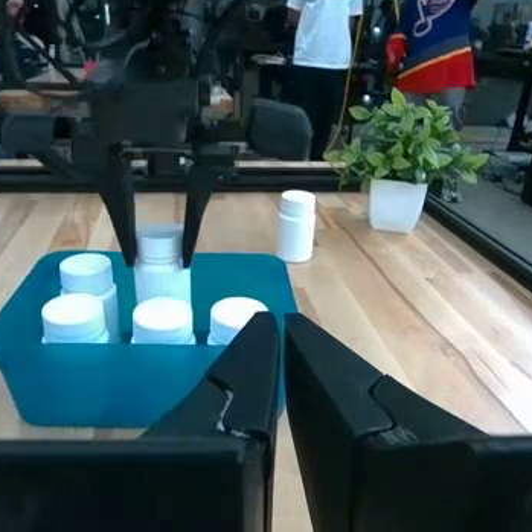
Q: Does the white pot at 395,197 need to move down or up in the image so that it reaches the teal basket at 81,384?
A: Down
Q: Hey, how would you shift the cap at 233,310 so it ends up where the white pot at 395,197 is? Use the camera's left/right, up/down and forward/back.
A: 19.1 centimeters right, 10.4 centimeters up and 29.8 centimeters forward
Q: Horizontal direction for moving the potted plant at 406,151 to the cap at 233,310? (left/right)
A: Left
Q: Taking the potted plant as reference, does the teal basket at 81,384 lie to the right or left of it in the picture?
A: Left
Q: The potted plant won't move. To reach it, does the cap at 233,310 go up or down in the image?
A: Up
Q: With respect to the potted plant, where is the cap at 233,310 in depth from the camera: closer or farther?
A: Closer
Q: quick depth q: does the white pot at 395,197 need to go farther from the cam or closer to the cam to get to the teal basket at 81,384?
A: Closer
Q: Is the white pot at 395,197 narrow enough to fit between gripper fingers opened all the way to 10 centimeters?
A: Yes
